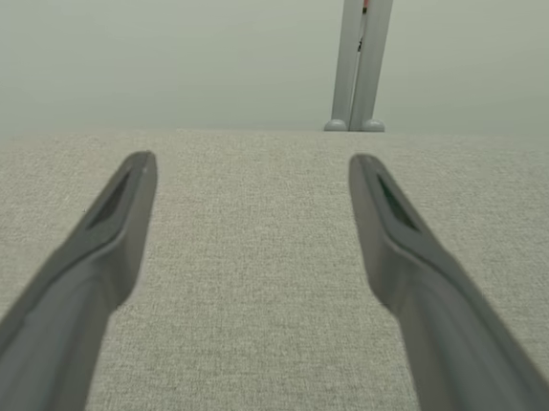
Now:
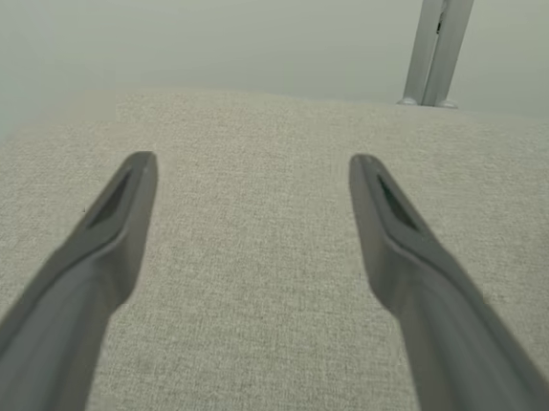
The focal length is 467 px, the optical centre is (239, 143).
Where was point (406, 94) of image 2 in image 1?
[334, 115]
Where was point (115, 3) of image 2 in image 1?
[31, 41]
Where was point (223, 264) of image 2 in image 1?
[133, 331]
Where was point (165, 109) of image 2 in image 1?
[80, 156]
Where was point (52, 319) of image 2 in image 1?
on the gripper
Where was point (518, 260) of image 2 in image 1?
hidden
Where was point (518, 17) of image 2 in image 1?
[431, 36]
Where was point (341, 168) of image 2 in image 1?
[260, 208]
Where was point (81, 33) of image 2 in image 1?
out of view
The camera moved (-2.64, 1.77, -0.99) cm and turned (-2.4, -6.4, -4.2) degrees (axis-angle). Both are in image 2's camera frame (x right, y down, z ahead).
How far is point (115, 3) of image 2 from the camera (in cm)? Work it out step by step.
Match in image 1: (31, 41)
Lens distortion: small
Corrected for the turn = (31, 41) rotated by (2.4, 6.4, 4.2) degrees = (97, 12)
Disparity in x = 97 - 115 = -18 px
Pixels from centre = 97 - 239 = -142 px
Depth = (focal length * move right - pixels from centre * move ahead) / disparity = (467 * (-2.64) - (-142) * (-0.99)) / (-18) = (-1232.88 - 140.58) / (-18) = -1373.46 / (-18) = 76.3 cm
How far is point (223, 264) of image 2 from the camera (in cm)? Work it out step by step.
Match in image 1: (133, 331)
Lens distortion: small
Corrected for the turn = (133, 331) rotated by (2.4, 6.4, 4.2) degrees = (176, 299)
Disparity in x = 176 - 223 = -47 px
Pixels from centre = 176 - 239 = -63 px
Depth = (focal length * move right - pixels from centre * move ahead) / disparity = (467 * (-2.64) - (-63) * (-0.99)) / (-47) = (-1232.88 - 62.37) / (-47) = -1295.25 / (-47) = 27.6 cm
